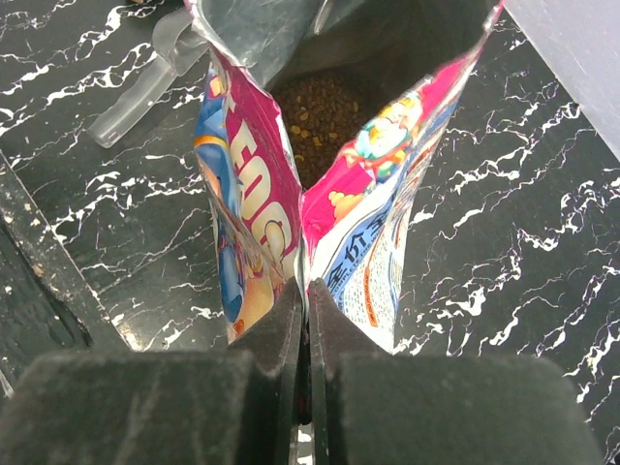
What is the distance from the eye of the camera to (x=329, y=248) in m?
0.146

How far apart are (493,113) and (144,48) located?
471 mm

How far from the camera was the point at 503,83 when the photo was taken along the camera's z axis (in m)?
0.558

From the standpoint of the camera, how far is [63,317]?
36.9cm

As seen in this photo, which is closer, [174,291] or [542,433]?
[542,433]

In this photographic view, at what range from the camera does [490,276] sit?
484mm

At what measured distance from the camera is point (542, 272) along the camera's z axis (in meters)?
0.504

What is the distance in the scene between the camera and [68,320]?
369mm

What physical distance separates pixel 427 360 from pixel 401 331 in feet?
1.412

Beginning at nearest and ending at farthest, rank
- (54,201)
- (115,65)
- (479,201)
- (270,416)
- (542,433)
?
(542,433), (270,416), (54,201), (115,65), (479,201)

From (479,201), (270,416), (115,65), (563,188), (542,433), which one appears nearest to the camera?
(542,433)

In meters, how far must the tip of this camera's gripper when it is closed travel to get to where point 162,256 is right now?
0.293

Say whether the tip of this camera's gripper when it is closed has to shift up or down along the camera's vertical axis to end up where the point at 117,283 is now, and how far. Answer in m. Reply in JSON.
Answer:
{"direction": "down", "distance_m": 0.028}

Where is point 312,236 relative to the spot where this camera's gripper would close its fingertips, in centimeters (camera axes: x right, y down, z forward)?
(0.2, -2.0, -1.2)

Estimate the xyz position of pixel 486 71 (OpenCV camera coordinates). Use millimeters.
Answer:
(260, -244, 556)

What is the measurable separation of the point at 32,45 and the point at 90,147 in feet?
0.441

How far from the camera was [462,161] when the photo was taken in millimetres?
512

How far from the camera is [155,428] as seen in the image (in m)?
0.030

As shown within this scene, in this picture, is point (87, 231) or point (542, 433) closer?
point (542, 433)

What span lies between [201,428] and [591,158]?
2.312 feet

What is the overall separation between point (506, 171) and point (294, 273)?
485 mm

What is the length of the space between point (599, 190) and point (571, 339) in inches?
9.12

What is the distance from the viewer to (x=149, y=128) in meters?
0.423

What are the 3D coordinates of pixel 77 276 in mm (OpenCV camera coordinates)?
(-235, 40, 379)

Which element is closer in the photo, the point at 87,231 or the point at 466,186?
the point at 87,231

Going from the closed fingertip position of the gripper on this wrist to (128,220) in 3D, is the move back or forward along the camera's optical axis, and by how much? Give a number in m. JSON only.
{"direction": "forward", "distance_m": 0.249}

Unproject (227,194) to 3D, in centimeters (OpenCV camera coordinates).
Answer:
(-3.9, -2.0, 17.9)
